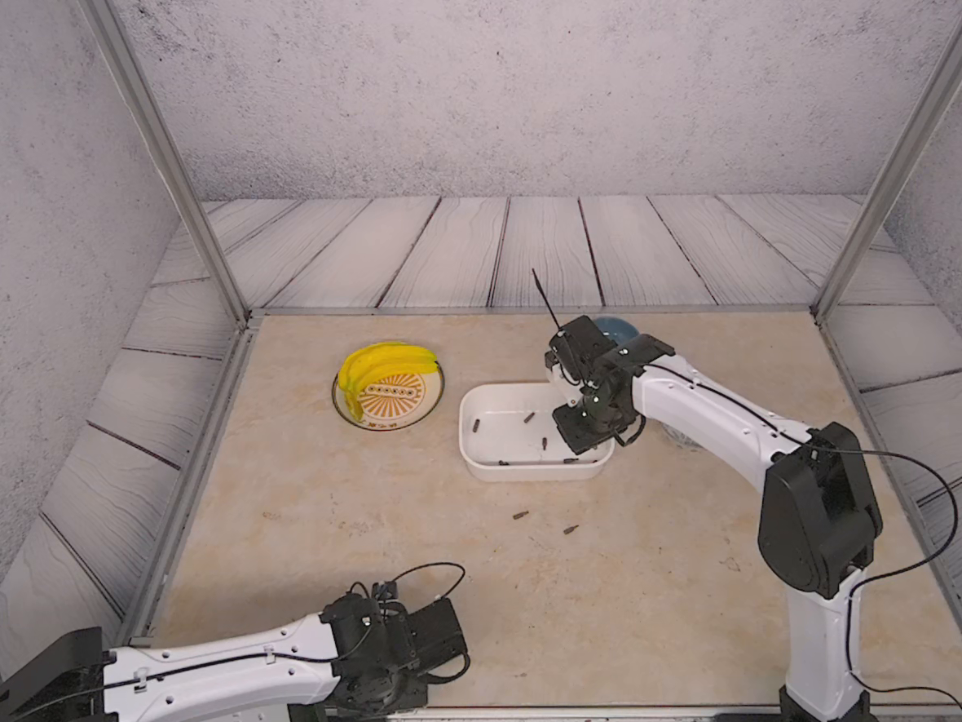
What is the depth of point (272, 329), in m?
1.23
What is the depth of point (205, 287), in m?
1.16
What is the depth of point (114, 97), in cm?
89.4
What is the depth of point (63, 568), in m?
0.77
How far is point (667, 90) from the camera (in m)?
0.94
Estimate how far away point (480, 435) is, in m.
1.05
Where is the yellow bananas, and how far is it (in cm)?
(362, 365), 107.5 cm
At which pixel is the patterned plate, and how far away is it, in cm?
(389, 403), 108.3 cm
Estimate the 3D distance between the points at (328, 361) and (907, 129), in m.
1.05
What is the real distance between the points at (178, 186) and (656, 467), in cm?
91.8
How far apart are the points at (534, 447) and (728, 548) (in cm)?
33.1
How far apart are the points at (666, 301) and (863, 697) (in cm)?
77.7
